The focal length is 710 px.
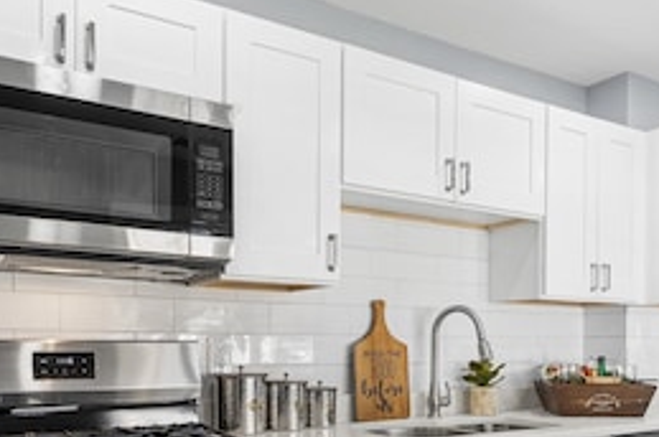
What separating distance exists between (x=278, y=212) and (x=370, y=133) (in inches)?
18.3

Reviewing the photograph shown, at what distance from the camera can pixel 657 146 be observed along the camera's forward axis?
3322 mm

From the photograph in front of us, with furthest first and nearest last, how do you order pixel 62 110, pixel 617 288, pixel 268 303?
pixel 617 288 → pixel 268 303 → pixel 62 110

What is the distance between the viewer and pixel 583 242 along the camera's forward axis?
301cm

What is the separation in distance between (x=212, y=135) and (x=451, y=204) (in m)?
0.99

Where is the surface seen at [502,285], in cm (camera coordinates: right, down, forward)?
(76, 31, 305)

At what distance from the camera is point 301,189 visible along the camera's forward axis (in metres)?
2.30

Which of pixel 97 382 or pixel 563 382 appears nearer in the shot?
pixel 97 382

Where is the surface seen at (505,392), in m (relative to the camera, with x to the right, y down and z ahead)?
(0.80, 0.79, 3.06)

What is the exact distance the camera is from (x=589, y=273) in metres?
3.01

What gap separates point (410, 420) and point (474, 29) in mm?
1669

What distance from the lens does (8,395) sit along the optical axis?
6.49ft

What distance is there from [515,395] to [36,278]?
2052 millimetres

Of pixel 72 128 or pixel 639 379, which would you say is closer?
pixel 72 128

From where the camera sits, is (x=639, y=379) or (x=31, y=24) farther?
(x=639, y=379)

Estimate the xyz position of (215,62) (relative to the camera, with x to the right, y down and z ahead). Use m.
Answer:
(-0.33, -0.44, 2.21)

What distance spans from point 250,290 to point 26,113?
3.12 ft

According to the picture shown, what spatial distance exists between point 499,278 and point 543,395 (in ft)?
1.80

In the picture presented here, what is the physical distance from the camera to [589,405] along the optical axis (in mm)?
2746

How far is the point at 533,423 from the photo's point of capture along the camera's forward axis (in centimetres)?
264

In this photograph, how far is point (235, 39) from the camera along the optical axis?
225 cm

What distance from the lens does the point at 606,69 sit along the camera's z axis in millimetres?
3516

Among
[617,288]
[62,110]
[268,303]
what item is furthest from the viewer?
[617,288]
